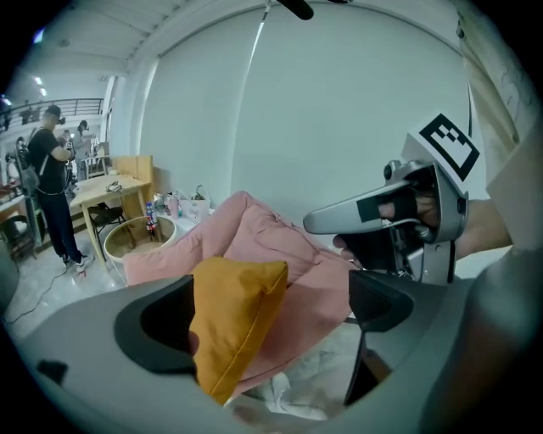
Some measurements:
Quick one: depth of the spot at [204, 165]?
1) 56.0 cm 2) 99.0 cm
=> 2)
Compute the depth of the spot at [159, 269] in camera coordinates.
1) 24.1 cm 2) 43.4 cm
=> 2)
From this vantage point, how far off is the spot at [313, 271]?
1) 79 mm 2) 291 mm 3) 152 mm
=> 2)
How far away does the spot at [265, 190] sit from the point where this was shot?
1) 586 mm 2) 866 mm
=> 2)
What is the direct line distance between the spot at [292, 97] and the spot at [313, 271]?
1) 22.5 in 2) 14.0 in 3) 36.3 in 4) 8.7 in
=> 3)
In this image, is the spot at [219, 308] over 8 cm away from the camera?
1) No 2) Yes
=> 2)
